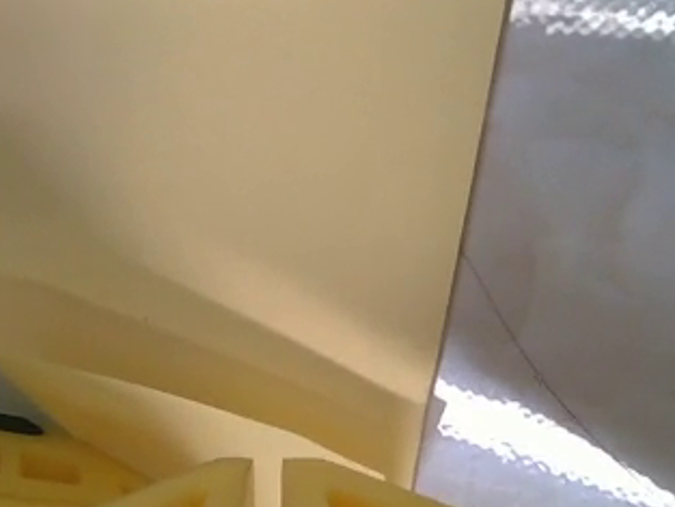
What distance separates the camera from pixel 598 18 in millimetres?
91

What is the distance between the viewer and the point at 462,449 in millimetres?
114

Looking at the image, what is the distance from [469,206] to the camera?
10.4 cm

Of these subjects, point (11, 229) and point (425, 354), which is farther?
point (11, 229)

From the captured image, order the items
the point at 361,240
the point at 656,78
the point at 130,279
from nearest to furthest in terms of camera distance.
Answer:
the point at 656,78, the point at 361,240, the point at 130,279

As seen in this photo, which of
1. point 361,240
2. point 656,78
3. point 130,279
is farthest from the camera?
point 130,279

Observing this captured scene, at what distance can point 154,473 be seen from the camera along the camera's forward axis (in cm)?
14.2

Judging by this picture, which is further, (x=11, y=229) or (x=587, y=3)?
(x=11, y=229)

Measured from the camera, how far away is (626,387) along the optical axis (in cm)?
10.2

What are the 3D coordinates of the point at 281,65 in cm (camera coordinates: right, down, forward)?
(-0.8, -2.5, 11.1)

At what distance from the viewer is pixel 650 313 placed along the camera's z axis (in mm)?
98

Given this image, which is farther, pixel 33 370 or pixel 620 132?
pixel 33 370

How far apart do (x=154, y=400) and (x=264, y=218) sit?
40 millimetres

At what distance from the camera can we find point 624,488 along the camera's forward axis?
0.105 m

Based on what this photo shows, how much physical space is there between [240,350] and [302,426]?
0.014m

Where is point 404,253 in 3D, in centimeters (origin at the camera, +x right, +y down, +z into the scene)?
(0.8, 0.0, 11.0)

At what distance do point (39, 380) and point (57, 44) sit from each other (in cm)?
6.1

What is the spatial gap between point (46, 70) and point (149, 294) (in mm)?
40

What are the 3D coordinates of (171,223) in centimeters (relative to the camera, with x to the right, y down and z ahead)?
(-2.5, -0.5, 12.7)

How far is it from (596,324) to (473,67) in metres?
0.033

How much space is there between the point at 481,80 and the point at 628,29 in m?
0.017

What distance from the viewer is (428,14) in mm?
100

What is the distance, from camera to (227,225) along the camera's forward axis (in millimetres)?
123
